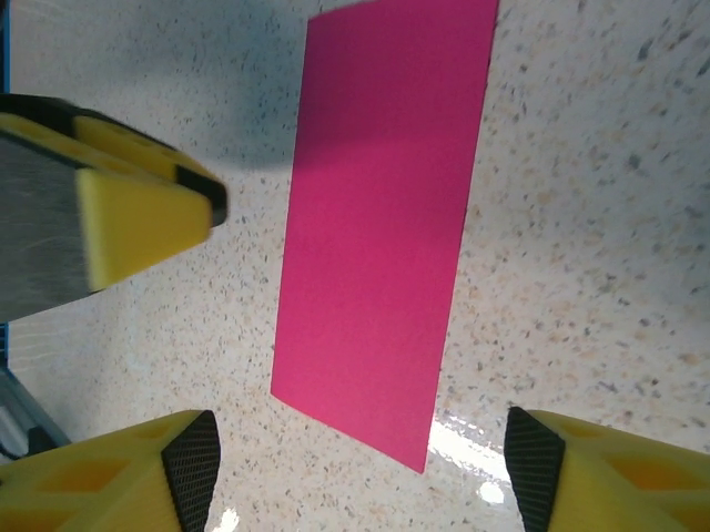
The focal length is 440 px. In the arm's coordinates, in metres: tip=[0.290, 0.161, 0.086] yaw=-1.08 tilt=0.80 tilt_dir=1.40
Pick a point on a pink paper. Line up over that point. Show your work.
Pink paper: at (395, 69)
Where the gripper would land: (503, 366)
Error right in the image ≈ -0.042 m
Error up in the image ≈ 0.118 m
Image right, in the arm's axes = (cos(yaw), sin(yaw)) = (cos(-1.08), sin(-1.08)) = (0.471, -0.882)
Image up, in the arm's axes = (-sin(yaw), cos(yaw)) = (0.882, 0.471)
Move = error right × image right + error up × image up = -0.042 × (0.471, -0.882) + 0.118 × (0.882, 0.471) = (0.084, 0.093) m
New position = tip + move = (0.290, 0.161) + (0.084, 0.093) = (0.374, 0.254) m
Length of the move = √(0.084² + 0.093²) = 0.125 m
Lined up before the move (within 0.02 m)? 0.125 ≥ 0.02, so no
